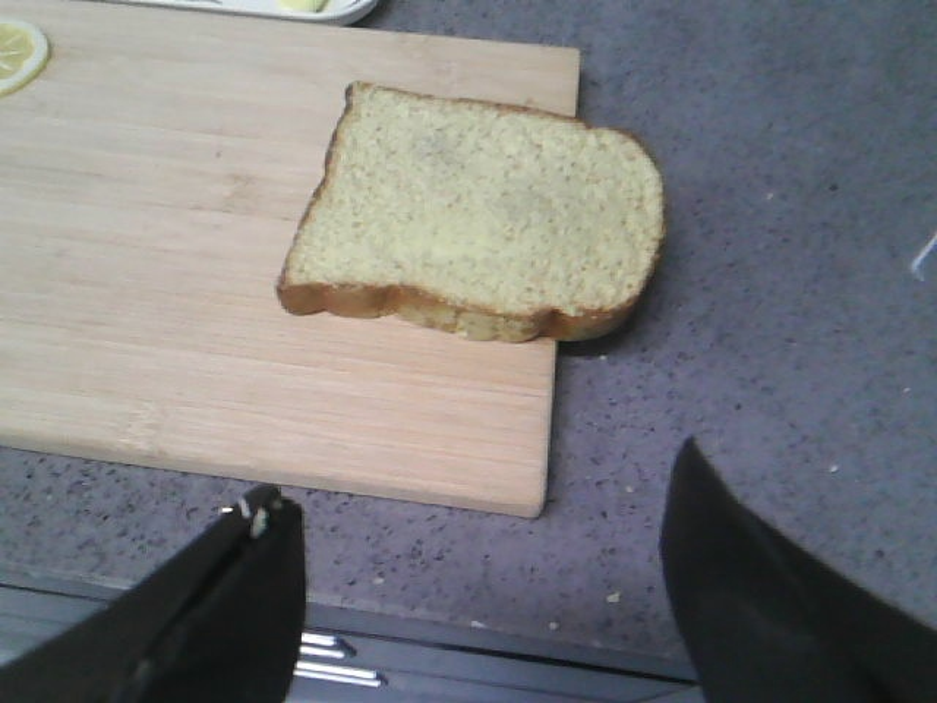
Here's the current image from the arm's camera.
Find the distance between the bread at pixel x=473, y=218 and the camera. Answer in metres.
0.287 metres.
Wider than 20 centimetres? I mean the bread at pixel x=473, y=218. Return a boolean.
False
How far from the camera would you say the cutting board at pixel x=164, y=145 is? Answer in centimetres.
32.9 centimetres.
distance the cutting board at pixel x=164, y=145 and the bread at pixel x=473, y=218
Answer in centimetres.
15.1 centimetres.
